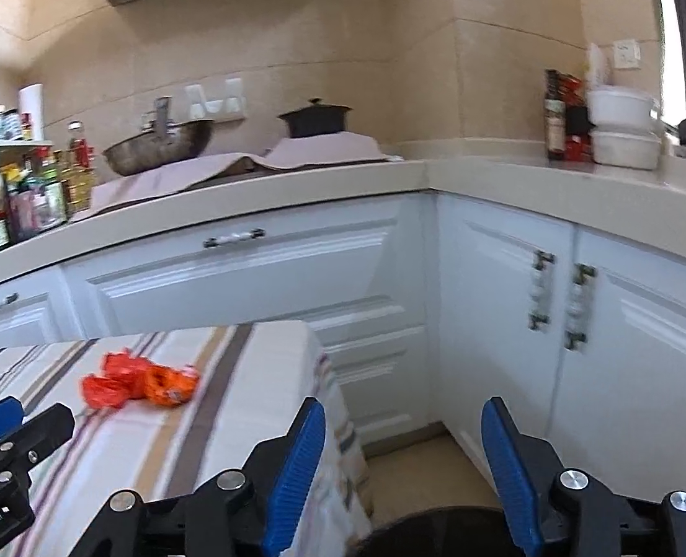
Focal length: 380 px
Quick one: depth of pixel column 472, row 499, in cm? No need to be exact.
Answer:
approximately 78 centimeters
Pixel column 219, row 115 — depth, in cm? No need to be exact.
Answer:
approximately 108 centimeters
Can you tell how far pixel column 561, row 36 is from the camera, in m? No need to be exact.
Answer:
approximately 0.78 meters
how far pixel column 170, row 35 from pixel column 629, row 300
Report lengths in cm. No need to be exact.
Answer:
approximately 141 centimeters
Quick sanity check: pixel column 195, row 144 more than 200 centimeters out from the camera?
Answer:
no
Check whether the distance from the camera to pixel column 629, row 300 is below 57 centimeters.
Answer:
yes
